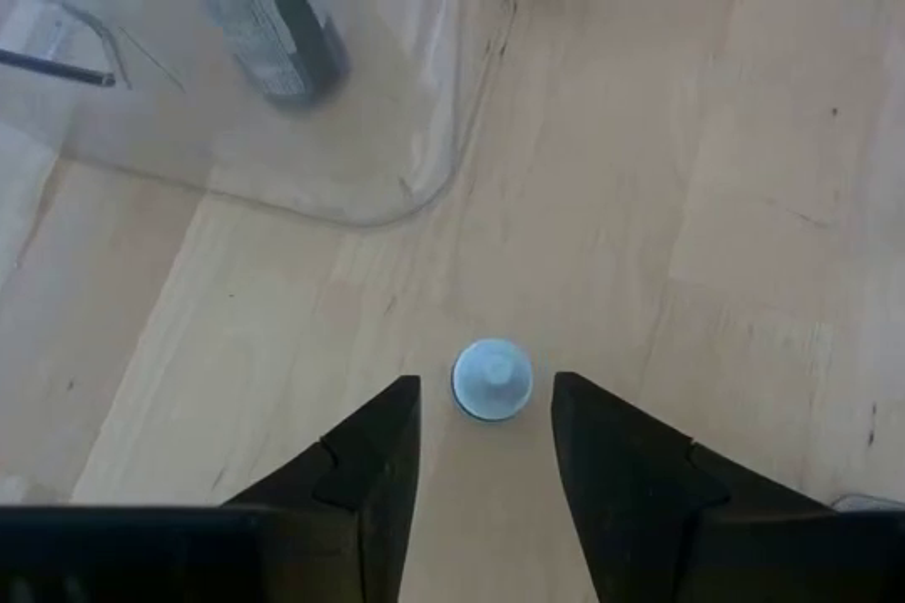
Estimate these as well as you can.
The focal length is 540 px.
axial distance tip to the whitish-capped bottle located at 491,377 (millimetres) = 30
